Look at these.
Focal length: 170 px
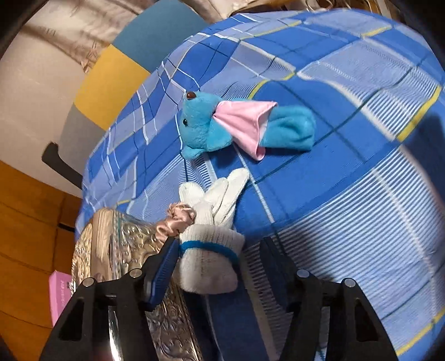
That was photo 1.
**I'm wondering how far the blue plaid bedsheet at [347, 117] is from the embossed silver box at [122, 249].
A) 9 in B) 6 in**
A

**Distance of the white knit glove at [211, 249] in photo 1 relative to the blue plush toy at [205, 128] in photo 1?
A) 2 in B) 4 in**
B

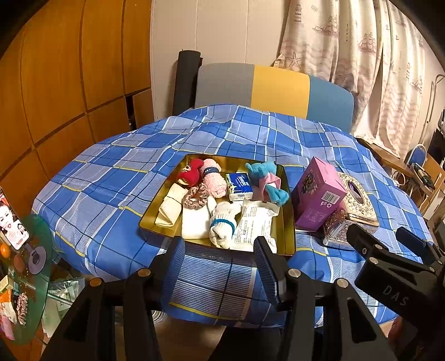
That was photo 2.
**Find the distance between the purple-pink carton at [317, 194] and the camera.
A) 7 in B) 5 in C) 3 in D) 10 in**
D

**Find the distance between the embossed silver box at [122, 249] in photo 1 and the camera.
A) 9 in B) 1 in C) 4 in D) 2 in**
C

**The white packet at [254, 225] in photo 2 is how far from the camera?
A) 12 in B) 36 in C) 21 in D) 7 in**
A

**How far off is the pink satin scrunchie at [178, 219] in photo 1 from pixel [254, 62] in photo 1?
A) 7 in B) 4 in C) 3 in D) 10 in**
D

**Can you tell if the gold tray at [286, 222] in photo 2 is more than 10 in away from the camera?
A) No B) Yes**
B

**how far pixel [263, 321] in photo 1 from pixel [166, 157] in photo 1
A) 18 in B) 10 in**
B

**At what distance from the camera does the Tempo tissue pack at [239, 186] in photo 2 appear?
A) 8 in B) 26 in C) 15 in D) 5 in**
C

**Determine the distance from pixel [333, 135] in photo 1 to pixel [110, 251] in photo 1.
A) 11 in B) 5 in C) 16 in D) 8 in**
D

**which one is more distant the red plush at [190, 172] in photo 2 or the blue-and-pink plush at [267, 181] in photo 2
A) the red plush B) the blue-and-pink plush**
A

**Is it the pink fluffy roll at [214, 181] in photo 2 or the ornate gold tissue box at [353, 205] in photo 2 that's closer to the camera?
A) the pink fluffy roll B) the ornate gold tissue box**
B

